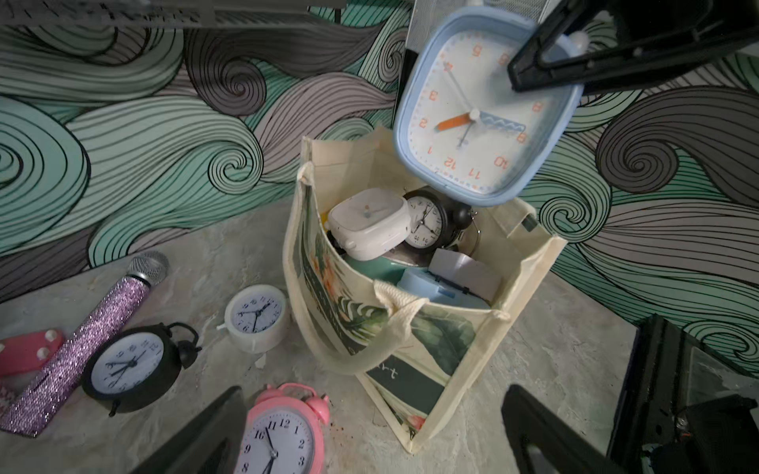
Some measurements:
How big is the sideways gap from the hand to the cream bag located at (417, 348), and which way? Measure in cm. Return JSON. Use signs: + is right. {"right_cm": 4}
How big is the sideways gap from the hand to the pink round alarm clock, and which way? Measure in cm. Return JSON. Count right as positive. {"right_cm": -10}
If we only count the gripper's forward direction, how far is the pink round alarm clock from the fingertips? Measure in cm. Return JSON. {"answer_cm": 11}
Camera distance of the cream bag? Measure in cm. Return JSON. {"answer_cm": 23}
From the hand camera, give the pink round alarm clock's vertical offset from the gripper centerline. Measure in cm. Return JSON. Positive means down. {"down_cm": 24}
